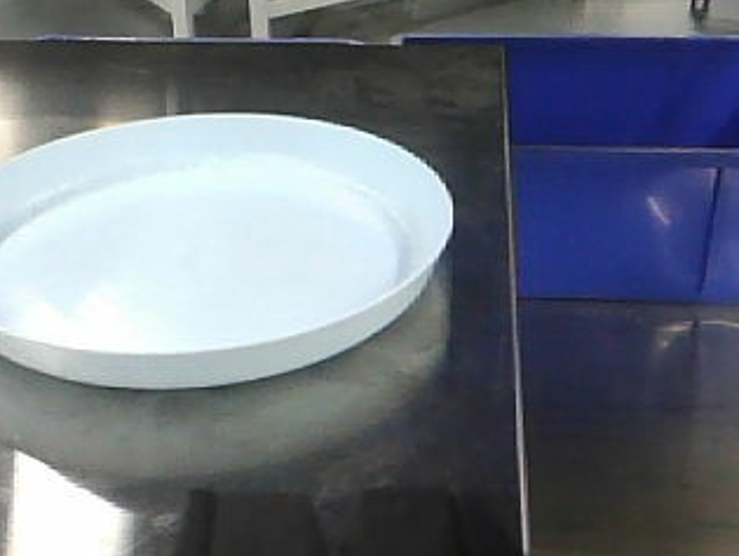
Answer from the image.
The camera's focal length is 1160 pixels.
How far from the camera would you say the single blue tub at (679,165) is in inches? Round it. 41 inches
How far from the camera would you say the spot at pixel (327,505) is in inches? Round it. 12 inches
How far from the camera would you say the spot at pixel (496,449) is in inches? Round it. 13 inches
How far from the camera would you say the spot at pixel (442,130) is in inches? Round it. 20 inches
How far from the camera would you say the spot at pixel (315,99) is in inches? Round it. 22 inches
How far from the camera would you say the spot at pixel (475,460) is in inches? Round it. 13 inches
